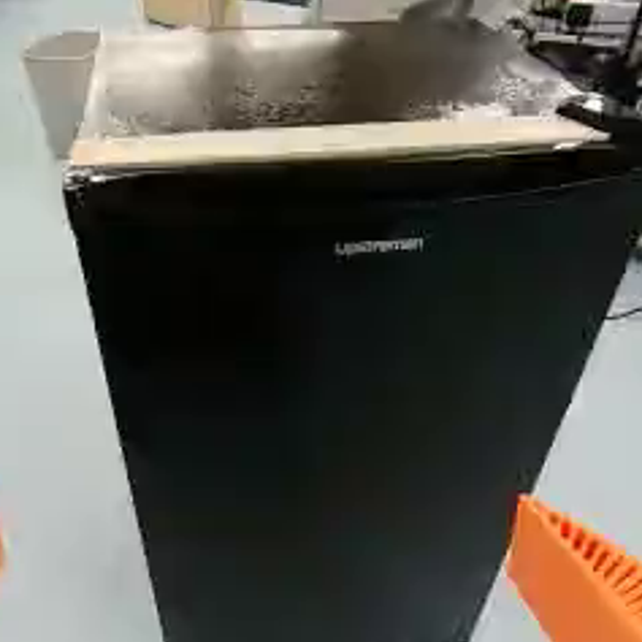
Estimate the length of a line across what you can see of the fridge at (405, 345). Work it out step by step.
Actual span ≈ 45.6 cm
Opposite edges: (104, 361), (596, 336)
Span in the image = √((596 - 104)² + (361 - 336)²) = 493 px
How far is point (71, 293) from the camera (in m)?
1.750
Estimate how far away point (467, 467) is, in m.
0.713
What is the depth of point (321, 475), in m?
0.689
